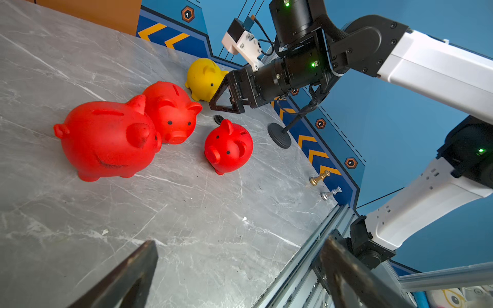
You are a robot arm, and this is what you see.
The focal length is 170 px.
1. fingertips to the yellow piggy bank, forward component along the tool axis only?
1) 75.4 centimeters 2) 43.6 centimeters
2)
2. In the camera on the hand, the yellow piggy bank is how much up or down from the gripper center line?
1) 5.0 centimeters up 2) 5.0 centimeters down
1)
3. Say whether the arm needs to shift left or right to align with the yellow piggy bank.
1) left 2) right
1)
